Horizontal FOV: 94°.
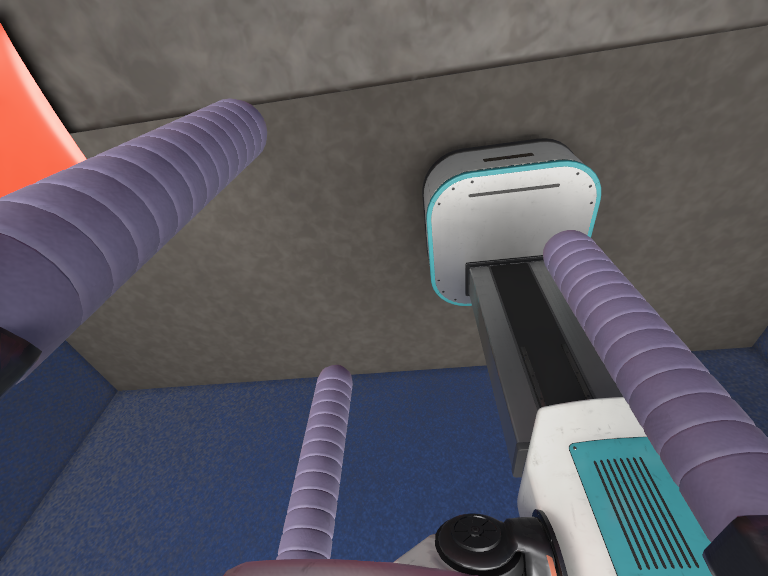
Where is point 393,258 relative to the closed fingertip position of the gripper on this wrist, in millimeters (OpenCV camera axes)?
(39, -113, 1341)

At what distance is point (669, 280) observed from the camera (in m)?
1.521

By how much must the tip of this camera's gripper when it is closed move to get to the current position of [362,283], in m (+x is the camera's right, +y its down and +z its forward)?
(-0.094, -0.011, 1.429)

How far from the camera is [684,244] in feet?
4.618

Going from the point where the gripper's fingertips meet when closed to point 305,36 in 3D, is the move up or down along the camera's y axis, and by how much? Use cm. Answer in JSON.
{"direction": "up", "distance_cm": 28.0}

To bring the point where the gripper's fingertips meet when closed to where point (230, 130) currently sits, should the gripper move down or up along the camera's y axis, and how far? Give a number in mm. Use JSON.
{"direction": "up", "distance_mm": 28}

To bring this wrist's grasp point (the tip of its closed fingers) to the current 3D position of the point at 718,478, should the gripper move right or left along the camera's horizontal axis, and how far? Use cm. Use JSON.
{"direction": "right", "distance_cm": 5.5}

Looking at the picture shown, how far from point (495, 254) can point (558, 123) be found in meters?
0.458

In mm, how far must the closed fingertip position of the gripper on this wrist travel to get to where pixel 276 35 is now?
410

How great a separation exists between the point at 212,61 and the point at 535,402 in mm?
814

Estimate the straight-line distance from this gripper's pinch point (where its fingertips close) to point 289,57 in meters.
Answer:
0.405

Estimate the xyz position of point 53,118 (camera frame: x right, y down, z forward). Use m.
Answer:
(-0.424, -0.217, 0.460)

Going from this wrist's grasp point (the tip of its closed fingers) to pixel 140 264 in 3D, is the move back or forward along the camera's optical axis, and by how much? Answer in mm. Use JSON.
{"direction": "back", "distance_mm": 84}

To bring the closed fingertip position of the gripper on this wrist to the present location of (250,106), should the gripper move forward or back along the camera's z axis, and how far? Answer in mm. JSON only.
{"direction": "back", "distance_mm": 40}

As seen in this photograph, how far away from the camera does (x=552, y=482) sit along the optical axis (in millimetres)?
488

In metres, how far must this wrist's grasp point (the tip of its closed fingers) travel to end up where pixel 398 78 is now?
0.387

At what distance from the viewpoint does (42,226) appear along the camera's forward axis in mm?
42

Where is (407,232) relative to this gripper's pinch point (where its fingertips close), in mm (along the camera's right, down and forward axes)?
(92, -207, 1261)

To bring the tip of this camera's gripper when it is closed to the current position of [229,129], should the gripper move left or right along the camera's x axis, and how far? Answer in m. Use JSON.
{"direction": "left", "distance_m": 0.036}

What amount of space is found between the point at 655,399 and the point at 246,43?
1.674ft
